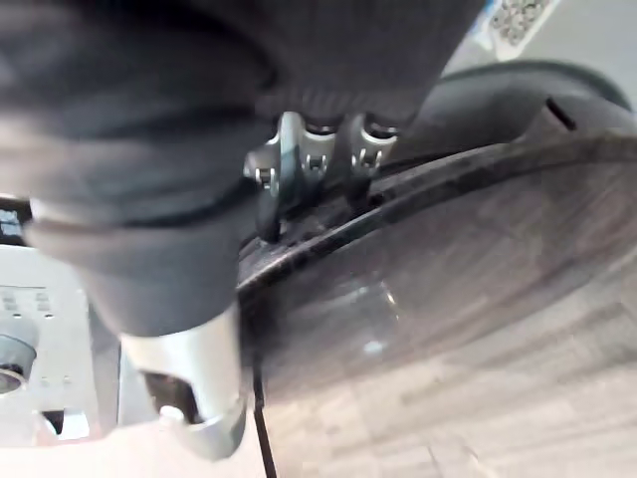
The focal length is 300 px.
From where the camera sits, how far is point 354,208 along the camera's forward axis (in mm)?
115

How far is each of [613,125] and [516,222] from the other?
0.188 feet

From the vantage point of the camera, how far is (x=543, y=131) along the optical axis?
0.473ft

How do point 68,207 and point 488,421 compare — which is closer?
point 68,207

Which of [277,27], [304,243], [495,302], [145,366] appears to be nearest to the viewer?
[277,27]

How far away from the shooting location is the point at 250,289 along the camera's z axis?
0.376 feet

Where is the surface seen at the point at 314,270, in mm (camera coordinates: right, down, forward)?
(2, 8, 123)

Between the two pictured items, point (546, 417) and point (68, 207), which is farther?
point (546, 417)

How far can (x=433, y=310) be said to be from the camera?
171 mm

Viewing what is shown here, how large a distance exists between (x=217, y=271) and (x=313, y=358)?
0.426ft

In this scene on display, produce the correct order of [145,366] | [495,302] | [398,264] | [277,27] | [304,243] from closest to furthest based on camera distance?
[277,27]
[145,366]
[304,243]
[398,264]
[495,302]

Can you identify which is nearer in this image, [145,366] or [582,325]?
[145,366]

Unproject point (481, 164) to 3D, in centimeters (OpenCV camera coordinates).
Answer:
(6.3, -3.2, 11.0)

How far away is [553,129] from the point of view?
0.461 feet

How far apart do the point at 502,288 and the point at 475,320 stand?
0.028m

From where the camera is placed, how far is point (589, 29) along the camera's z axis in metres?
0.117

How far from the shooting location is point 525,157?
112 mm

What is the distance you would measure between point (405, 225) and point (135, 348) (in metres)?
0.102

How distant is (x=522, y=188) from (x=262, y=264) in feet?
0.359

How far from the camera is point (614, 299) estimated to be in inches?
5.57

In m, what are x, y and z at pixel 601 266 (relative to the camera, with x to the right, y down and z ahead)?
(0.144, 0.008, 0.146)

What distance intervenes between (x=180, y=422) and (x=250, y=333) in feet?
0.184

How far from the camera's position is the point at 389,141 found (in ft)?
0.313
